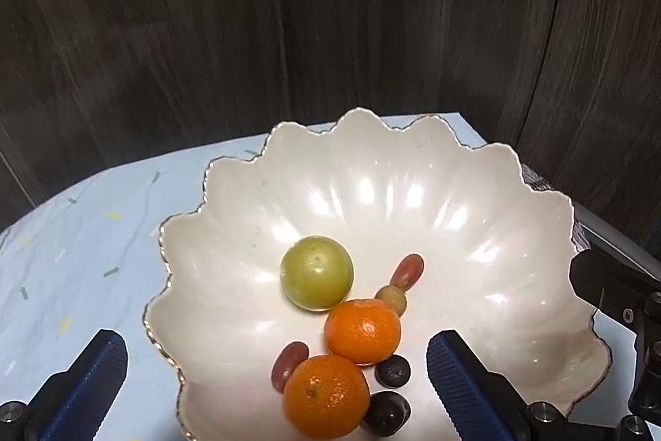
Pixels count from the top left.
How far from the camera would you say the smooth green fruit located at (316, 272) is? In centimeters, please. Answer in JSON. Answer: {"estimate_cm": 22.4}
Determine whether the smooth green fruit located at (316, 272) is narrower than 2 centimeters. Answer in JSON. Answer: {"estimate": false}
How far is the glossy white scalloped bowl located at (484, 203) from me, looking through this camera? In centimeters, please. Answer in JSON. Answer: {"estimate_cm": 26.1}
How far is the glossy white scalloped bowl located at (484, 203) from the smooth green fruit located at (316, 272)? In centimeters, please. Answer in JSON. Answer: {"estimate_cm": 14.9}
